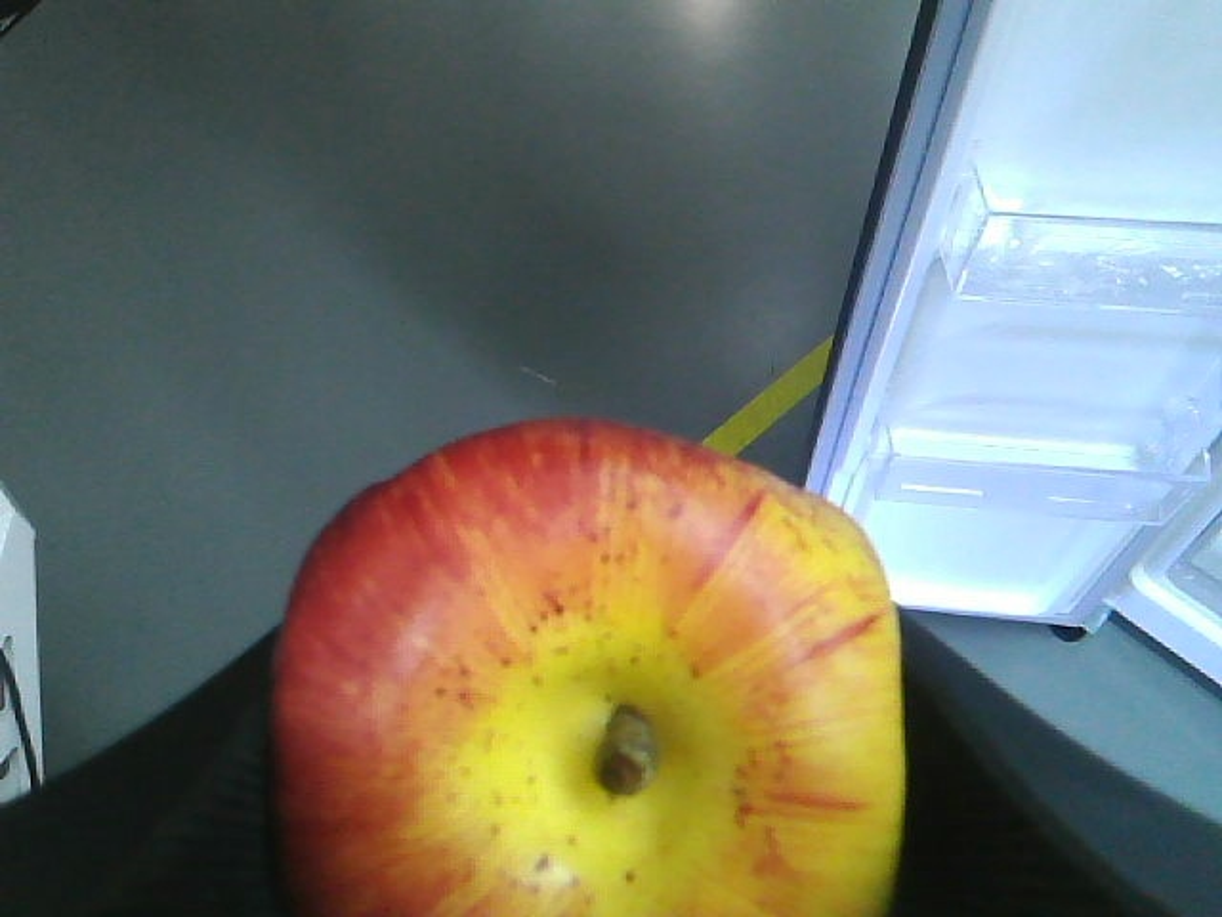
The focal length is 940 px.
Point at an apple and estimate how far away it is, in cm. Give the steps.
Location: (587, 658)
Edge pixels: (275, 667), (898, 667)
Size in the image = 898 - 275 = 623 px
True size: about 6.1 cm
Depth = focal length * true size / size in the image = 940 * 6.1 / 623 = 9.2 cm
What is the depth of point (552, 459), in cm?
10.7
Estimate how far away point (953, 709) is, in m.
0.09
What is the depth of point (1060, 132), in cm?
66.2
